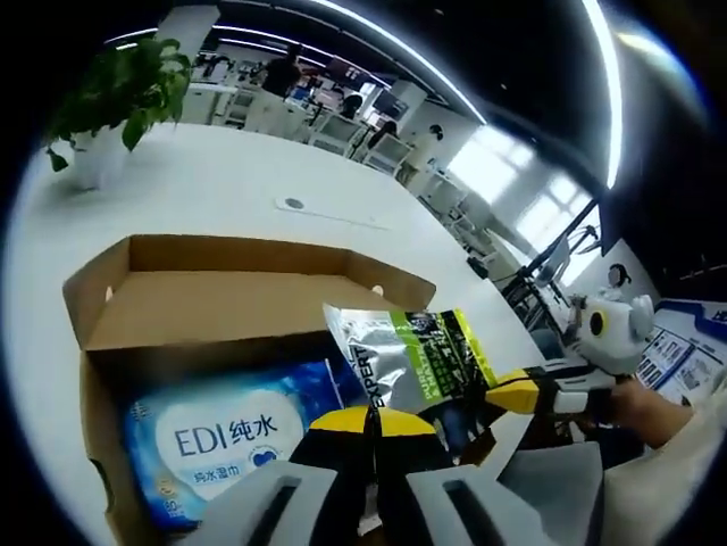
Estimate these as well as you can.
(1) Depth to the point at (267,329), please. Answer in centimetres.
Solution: 14.5 centimetres
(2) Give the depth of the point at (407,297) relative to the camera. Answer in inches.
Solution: 10.6 inches
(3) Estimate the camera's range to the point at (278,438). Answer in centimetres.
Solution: 13.3 centimetres
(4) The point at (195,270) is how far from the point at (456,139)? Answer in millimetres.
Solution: 5693 millimetres
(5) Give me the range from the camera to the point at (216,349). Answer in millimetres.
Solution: 121 millimetres
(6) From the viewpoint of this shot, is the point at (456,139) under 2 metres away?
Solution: nope
